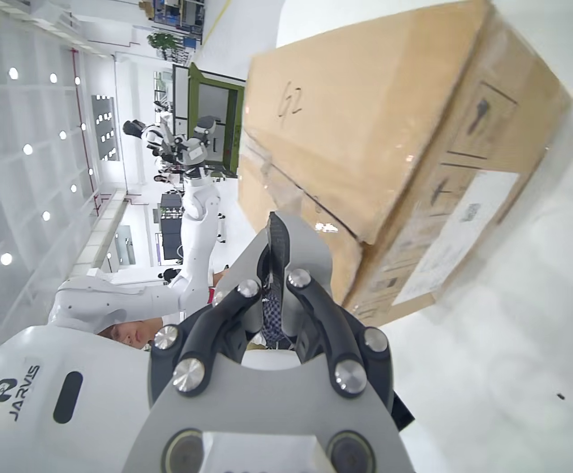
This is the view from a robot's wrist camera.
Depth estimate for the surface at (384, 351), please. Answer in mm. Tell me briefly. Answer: Relative to the camera, the surface at (384, 351) sits at a depth of 65 millimeters.
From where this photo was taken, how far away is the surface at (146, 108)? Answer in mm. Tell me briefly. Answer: In camera coordinates, the surface at (146, 108) has a depth of 5403 millimeters.
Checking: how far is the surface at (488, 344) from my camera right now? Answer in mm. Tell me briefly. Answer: From the viewpoint of this photo, the surface at (488, 344) is 200 millimeters away.
